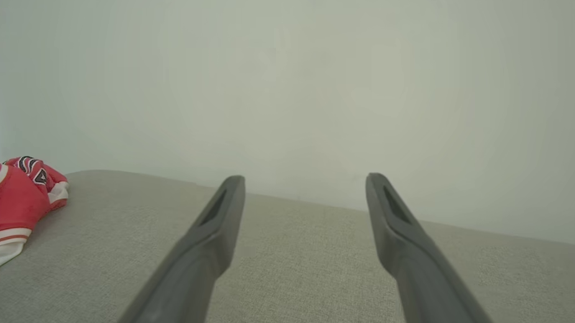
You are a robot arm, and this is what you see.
| camera-to-point (x=408, y=275) distance | 71mm. |
| point (x=507, y=107) distance from viewpoint | 497mm. |
| point (x=107, y=41) z-depth | 772mm. |
| distance point (x=107, y=41) to point (x=206, y=15) | 285mm. |
| z offset point (x=104, y=74) from point (x=206, y=15) | 144mm. |
| point (x=134, y=211) distance from lens | 465mm. |
| point (x=120, y=259) depth | 356mm. |
